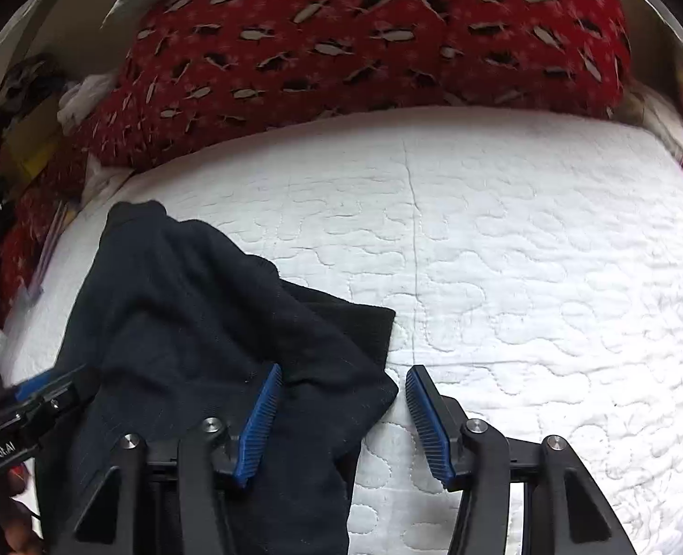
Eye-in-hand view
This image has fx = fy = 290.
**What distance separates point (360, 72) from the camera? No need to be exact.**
11 inches

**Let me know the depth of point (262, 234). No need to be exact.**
8 inches

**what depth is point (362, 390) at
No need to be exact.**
4 inches

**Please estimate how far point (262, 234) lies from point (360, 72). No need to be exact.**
10 inches

